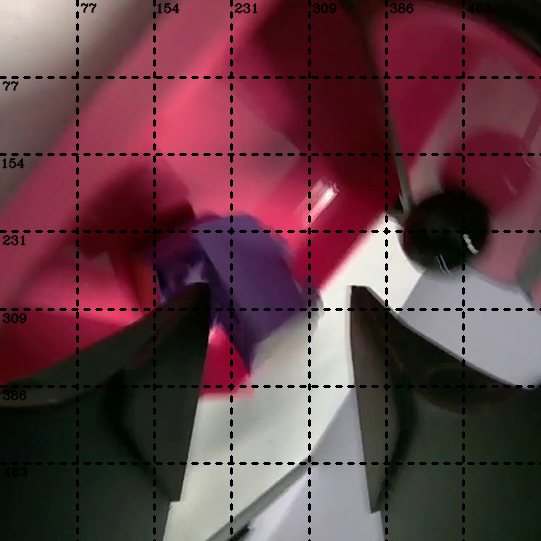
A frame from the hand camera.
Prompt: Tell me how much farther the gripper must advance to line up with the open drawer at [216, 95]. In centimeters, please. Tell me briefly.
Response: Approx. 6.9 cm.

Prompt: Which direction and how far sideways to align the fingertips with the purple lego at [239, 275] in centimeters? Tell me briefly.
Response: Approximately 1.1 cm to the left.

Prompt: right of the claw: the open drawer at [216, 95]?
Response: no

